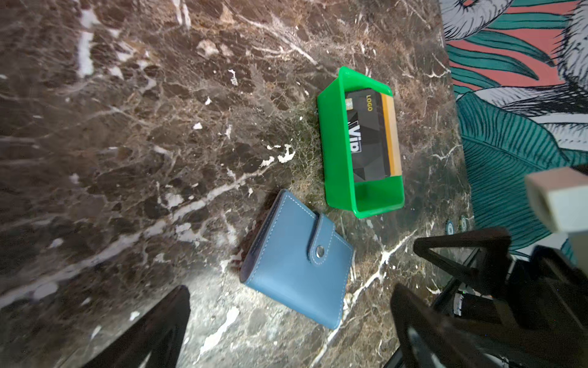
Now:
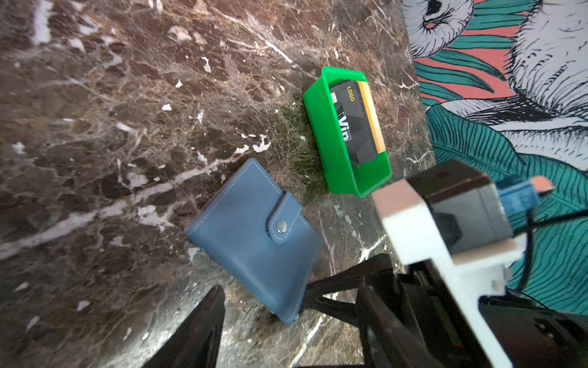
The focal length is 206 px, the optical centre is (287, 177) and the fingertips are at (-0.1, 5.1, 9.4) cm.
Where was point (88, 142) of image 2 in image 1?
[131, 167]
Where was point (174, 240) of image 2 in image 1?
[208, 254]
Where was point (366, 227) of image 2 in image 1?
[388, 230]
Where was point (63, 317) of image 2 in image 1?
[119, 326]
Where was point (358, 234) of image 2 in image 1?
[379, 237]
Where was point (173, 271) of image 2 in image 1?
[208, 282]
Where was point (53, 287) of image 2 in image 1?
[110, 300]
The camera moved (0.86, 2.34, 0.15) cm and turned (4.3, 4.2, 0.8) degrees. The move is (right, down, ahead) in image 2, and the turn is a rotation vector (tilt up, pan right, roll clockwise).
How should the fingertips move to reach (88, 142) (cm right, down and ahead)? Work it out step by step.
In image 1: (131, 167)
Lens distortion: small
Corrected for the turn = (131, 167) rotated by (-4.3, -4.2, -0.8) degrees = (106, 185)
Shift in y = 185 - 142 = 43 px
Pixels from centre = 185 - 177 = 8 px
Depth = (focal length · move down - pixels from centre · move ahead) / shift = (206 · 2.34 - 8 · 0.15) / 43 = (482.04 - 1.2) / 43 = 480.84 / 43 = 11.2 cm
Right of the camera = (x - centre x) · depth / focal length = (88 - 287) · 11.2 / 206 = -10.8 cm
Down from the camera = (y - centre y) · depth / focal length = (142 - 177) · 11.2 / 206 = -1.9 cm
From the fingertips = (right, down, depth) - fingertips = (-10.8, -1.9, 11.2) - (-0.1, 5.1, 9.4) = (-10.7, -7.0, 1.8) cm
Between the fingers? no
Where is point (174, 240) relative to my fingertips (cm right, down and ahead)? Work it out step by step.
In image 1: (208, 254)
Lens distortion: small
Corrected for the turn = (208, 254) rotated by (-4.3, -4.2, -0.8) degrees = (188, 276)
Shift in y = 276 - 240 = 36 px
Pixels from centre = 276 - 177 = 99 px
Depth = (focal length · move down - pixels from centre · move ahead) / shift = (206 · 2.34 - 99 · 0.15) / 36 = (482.04 - 14.85) / 36 = 467.19 / 36 = 13.0 cm
Right of the camera ≈ -7.2 cm
Down from the camera ≈ 3.7 cm
From the fingertips = (right, down, depth) - fingertips = (-7.2, 3.7, 13.0) - (-0.1, 5.1, 9.4) = (-7.1, -1.4, 3.6) cm
Between the fingers? no
